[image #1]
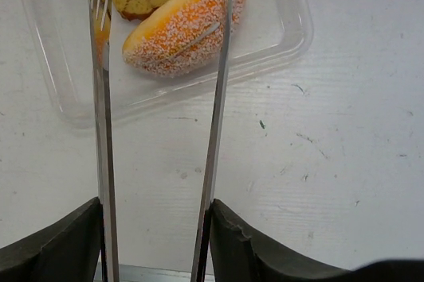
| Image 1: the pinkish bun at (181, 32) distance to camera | 23.5 cm |
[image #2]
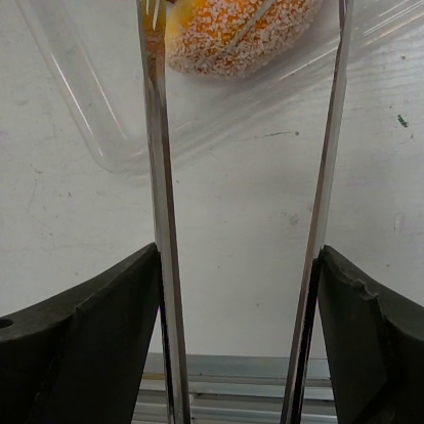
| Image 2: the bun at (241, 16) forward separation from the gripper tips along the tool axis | 10.7 cm |
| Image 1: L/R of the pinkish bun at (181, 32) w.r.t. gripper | right |
